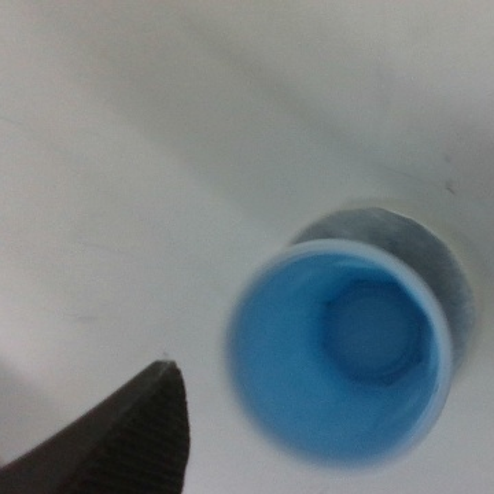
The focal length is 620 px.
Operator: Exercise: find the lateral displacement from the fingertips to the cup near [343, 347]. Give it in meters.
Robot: left 0.004 metres
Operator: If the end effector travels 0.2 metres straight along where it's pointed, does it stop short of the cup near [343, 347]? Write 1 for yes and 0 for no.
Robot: 0
